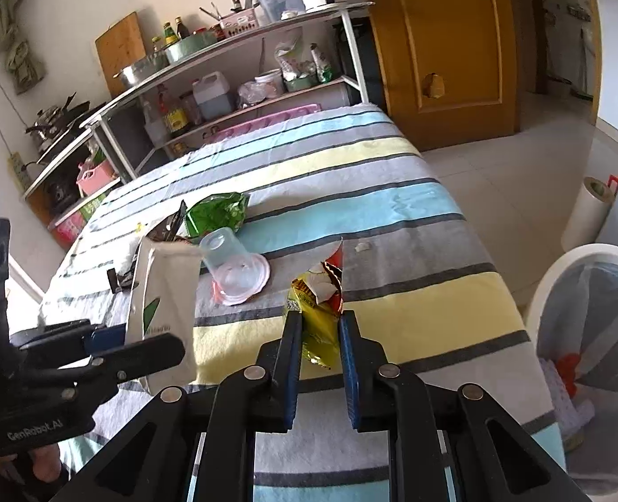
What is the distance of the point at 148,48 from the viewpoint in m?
0.875

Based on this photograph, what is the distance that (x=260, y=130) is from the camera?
417mm

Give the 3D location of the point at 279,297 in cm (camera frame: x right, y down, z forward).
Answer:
(-1.9, 3.0, 17.6)

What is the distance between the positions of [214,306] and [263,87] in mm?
1145

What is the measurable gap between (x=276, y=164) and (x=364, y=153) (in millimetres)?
104

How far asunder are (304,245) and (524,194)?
108.1cm

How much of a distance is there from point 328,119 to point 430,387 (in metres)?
0.382

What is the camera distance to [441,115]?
3.383ft

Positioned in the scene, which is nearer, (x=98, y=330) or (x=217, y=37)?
(x=98, y=330)

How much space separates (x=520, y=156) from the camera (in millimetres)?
978

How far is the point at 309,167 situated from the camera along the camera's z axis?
0.283 metres

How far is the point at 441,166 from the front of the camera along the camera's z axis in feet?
3.469

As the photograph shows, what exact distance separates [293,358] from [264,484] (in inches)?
3.18

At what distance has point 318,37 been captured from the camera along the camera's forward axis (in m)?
0.988

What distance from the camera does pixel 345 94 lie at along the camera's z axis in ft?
3.800

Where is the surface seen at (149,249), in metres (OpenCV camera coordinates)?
(-0.089, -0.001, 0.135)

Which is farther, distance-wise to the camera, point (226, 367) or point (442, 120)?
point (442, 120)

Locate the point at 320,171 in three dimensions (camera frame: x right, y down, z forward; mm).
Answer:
(12, -81, 270)

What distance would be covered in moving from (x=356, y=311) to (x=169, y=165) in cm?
45.1

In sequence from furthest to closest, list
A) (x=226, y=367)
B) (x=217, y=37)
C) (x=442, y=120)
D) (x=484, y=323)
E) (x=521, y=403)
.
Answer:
(x=442, y=120)
(x=217, y=37)
(x=226, y=367)
(x=484, y=323)
(x=521, y=403)

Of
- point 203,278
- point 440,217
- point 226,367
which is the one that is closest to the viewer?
point 226,367

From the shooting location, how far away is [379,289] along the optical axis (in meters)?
0.159
